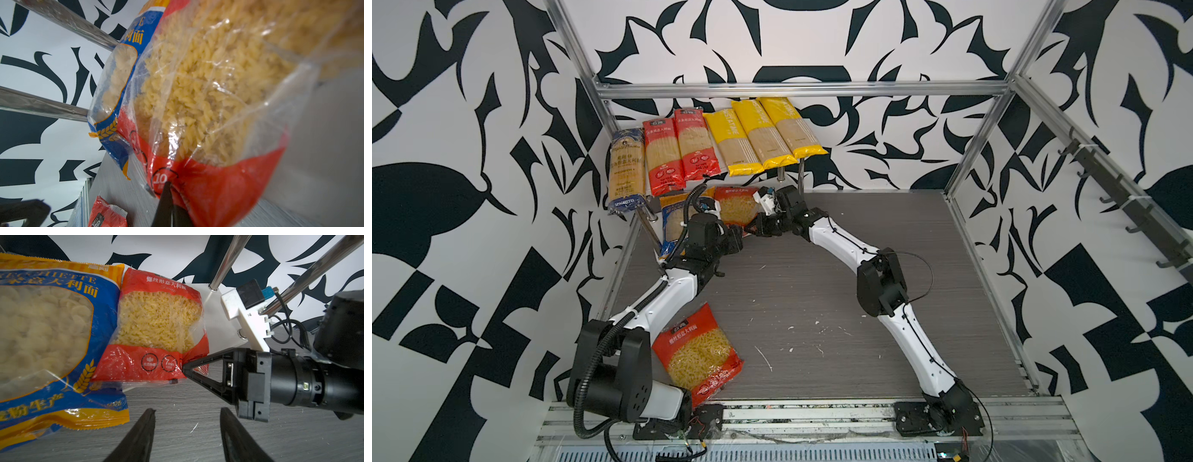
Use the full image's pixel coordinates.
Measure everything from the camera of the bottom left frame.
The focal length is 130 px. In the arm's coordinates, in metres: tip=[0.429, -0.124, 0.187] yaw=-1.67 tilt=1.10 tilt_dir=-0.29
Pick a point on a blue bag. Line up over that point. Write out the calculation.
Blue bag: at (45, 329)
Where the gripper would land: (167, 422)
Gap right in the image ≈ -0.140 m
Gap up in the image ≈ 0.076 m
Image right, in the arm's axes = (cos(yaw), sin(yaw)) = (cos(-1.67), sin(-1.67)) = (-0.099, -0.995)
Image up, in the arm's axes = (-sin(yaw), cos(yaw)) = (0.995, -0.099)
Move = gap right × image right + gap up × image up = -0.140 × (-0.099, -0.995) + 0.076 × (0.995, -0.099) = (0.089, 0.132) m
New position = tip + move = (0.429, -0.124) + (0.089, 0.132) = (0.518, 0.008) m
Length of the move = √(0.089² + 0.132²) = 0.159 m
Lined up to begin with (within 0.02 m)? 0.159 ≥ 0.02, so no
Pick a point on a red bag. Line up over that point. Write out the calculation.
Red bag: at (157, 319)
Where the gripper would land: (167, 422)
Gap right in the image ≈ -0.027 m
Gap up in the image ≈ 0.129 m
Image right, in the arm's axes = (cos(yaw), sin(yaw)) = (cos(-1.67), sin(-1.67)) = (-0.099, -0.995)
Image up, in the arm's axes = (-sin(yaw), cos(yaw)) = (0.995, -0.099)
Move = gap right × image right + gap up × image up = -0.027 × (-0.099, -0.995) + 0.129 × (0.995, -0.099) = (0.131, 0.014) m
New position = tip + move = (0.429, -0.124) + (0.131, 0.014) = (0.560, -0.110) m
Length of the move = √(0.131² + 0.014²) = 0.132 m
Lined up to begin with (within 0.02 m)? 0.132 ≥ 0.02, so no
